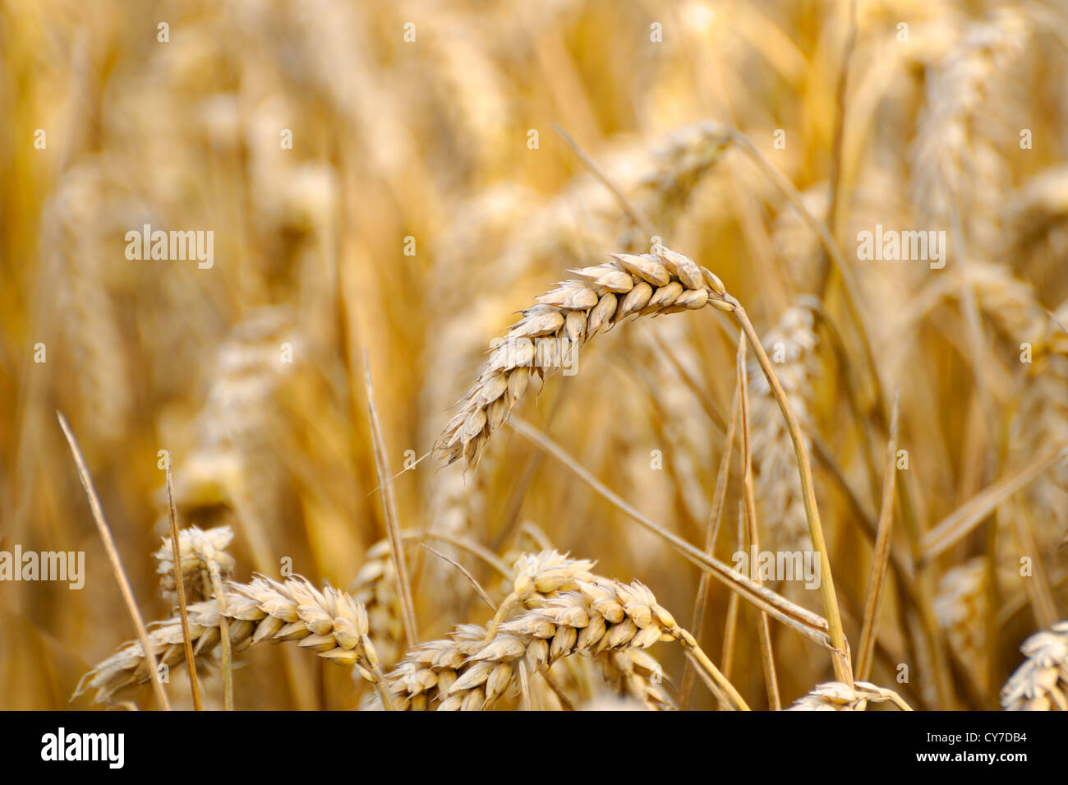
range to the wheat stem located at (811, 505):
19.3 cm
